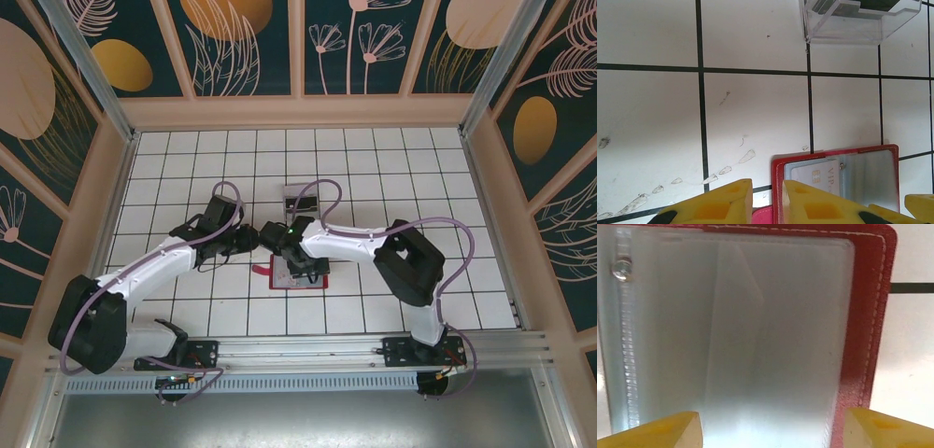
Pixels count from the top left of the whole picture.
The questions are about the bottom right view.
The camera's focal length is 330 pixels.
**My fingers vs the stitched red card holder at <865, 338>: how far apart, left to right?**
right 1.2in

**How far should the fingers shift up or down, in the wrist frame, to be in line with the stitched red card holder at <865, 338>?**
up 0.6in

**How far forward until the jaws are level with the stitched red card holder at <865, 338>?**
0.9in

